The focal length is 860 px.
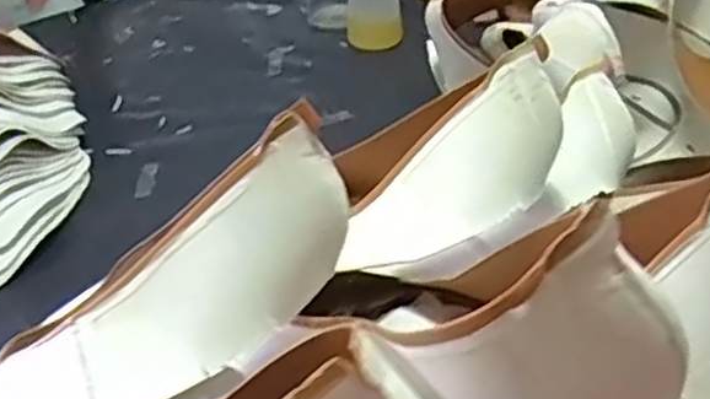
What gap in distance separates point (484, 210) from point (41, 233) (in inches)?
17.19

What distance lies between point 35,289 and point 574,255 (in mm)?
540

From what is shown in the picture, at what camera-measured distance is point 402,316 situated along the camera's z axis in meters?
0.423

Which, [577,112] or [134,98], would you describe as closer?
[577,112]

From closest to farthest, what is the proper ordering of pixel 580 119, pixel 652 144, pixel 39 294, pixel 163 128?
pixel 580 119 → pixel 39 294 → pixel 652 144 → pixel 163 128

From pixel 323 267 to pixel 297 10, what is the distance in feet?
2.307

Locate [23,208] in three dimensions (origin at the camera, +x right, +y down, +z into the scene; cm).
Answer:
(-28.2, 0.7, 71.9)

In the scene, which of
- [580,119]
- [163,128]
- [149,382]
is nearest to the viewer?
[149,382]

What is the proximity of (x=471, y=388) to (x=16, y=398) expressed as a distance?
0.203m

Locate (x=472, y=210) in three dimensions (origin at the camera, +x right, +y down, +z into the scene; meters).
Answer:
(0.061, 0.006, 0.453)

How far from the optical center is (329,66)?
0.959 metres

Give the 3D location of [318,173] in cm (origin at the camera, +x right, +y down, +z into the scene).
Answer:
(-1.6, -1.1, 37.4)

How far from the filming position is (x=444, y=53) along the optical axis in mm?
760

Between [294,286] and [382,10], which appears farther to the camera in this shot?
[382,10]

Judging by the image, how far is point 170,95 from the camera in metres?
0.932

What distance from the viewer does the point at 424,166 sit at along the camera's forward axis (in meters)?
0.460

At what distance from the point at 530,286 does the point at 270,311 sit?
0.459ft

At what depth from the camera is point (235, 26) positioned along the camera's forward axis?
3.377 feet

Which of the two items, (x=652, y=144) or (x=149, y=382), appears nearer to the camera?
(x=149, y=382)

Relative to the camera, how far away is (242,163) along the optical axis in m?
0.374

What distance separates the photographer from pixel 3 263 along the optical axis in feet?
2.246

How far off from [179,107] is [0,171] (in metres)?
0.232

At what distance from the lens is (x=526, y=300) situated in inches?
10.33
